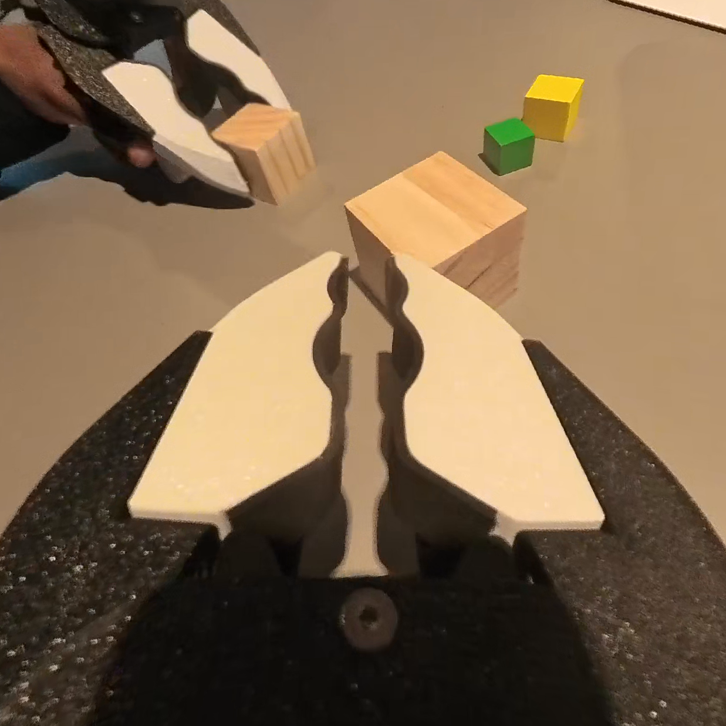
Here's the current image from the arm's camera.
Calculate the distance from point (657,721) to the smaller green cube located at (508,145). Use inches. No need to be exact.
10 in

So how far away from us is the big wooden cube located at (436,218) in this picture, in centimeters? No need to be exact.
17 cm

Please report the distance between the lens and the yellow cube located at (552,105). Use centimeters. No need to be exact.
24 cm

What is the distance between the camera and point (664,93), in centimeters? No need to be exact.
26 cm

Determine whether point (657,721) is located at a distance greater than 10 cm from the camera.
no

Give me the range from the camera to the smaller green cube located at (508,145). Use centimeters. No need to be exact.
23 cm

